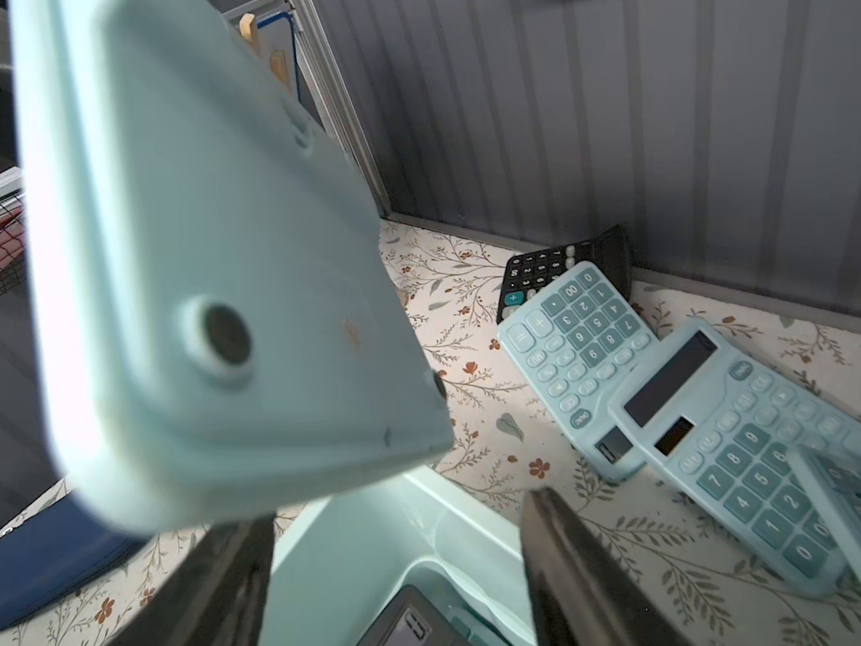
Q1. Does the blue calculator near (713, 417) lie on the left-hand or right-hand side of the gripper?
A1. right

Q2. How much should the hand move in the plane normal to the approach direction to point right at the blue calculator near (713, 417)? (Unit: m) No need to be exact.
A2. right by 0.23 metres, down by 0.15 metres

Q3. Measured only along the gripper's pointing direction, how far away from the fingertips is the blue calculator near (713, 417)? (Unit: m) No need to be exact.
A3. 0.18 metres

